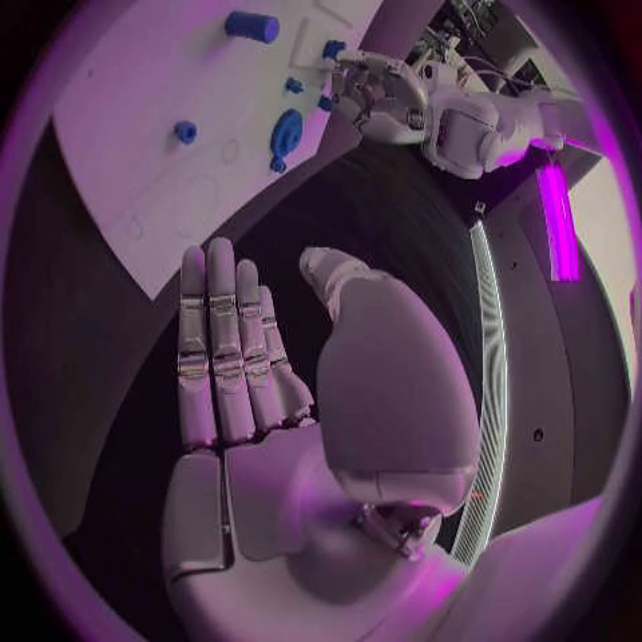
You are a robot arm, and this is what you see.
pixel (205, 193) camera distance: 16 centimeters
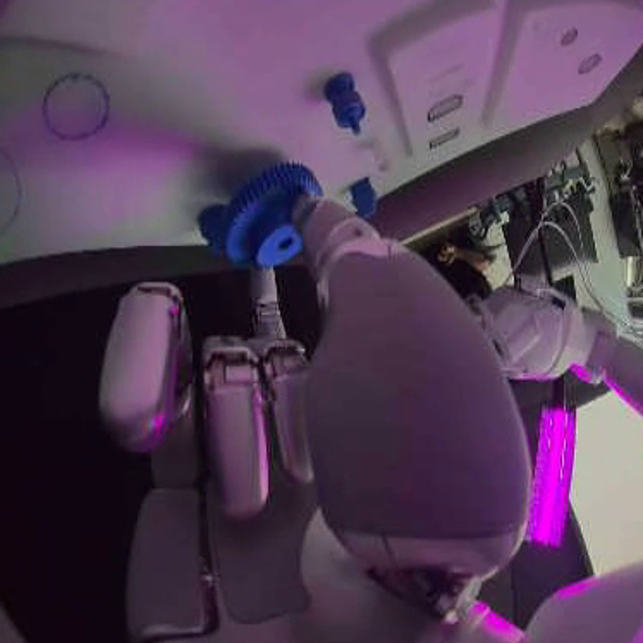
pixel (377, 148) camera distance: 15 centimeters
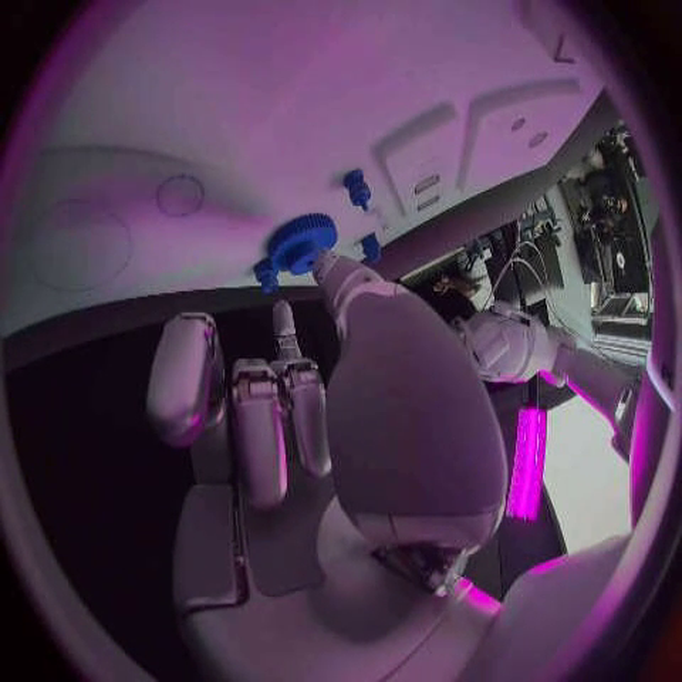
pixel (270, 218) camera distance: 12 centimeters
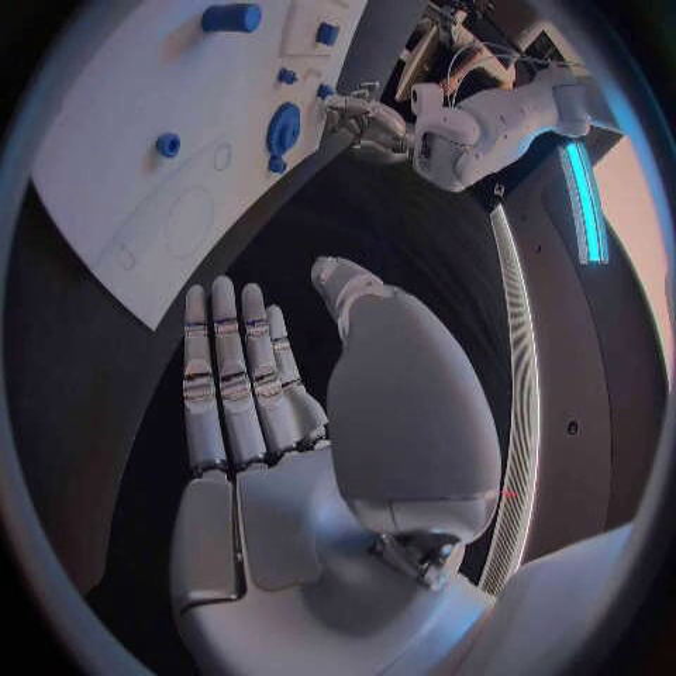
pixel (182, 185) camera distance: 11 centimeters
